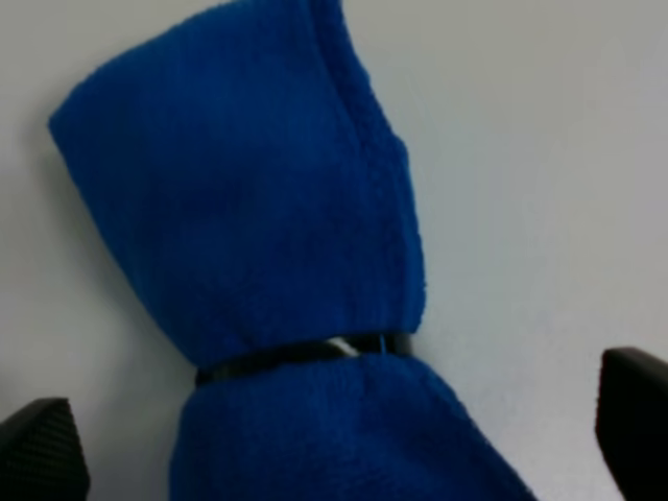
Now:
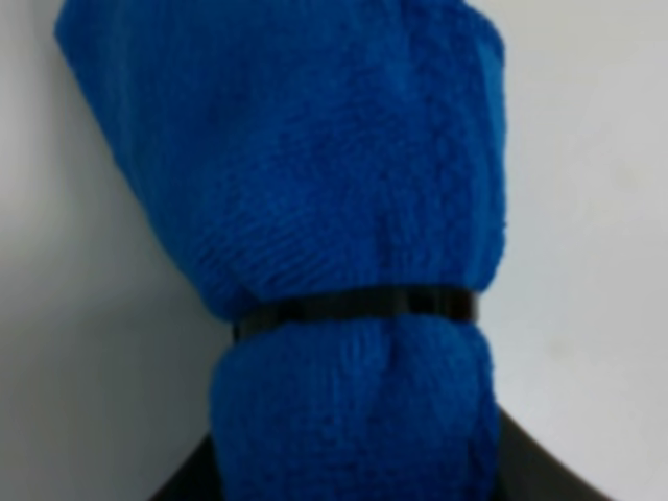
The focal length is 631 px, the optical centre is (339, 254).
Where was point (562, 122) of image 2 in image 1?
out of view
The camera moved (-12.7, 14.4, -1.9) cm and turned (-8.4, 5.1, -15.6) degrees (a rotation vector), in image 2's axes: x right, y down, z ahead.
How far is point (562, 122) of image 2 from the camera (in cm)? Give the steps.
Same point in image 1: out of view, so can't triangulate
Depth ≈ 17.8 cm
